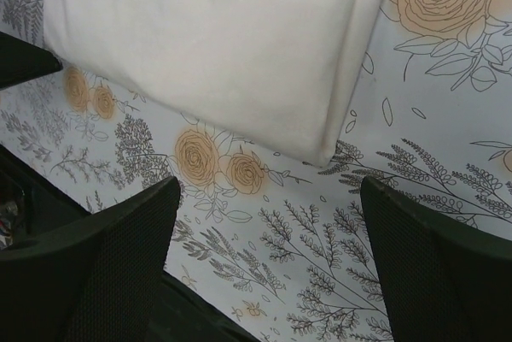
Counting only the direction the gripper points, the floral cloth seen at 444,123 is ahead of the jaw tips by 1.7 cm.
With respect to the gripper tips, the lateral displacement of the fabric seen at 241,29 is 1.5 cm left.
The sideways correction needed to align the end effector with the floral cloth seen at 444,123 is 7.5 cm right.
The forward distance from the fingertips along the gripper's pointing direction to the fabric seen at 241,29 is 7.0 cm.
